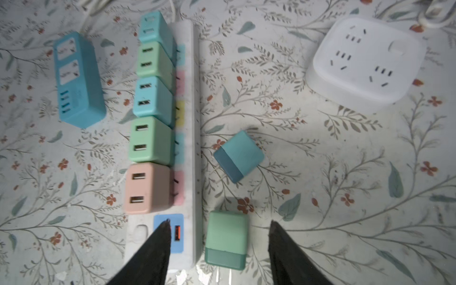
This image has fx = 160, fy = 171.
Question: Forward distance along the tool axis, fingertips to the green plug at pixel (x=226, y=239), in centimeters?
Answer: 3.7 cm.

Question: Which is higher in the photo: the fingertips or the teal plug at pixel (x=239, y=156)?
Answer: The teal plug at pixel (x=239, y=156).

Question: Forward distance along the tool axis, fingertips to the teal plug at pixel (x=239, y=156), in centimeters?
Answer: 8.8 cm.

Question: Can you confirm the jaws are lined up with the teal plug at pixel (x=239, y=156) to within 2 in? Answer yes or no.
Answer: Yes.

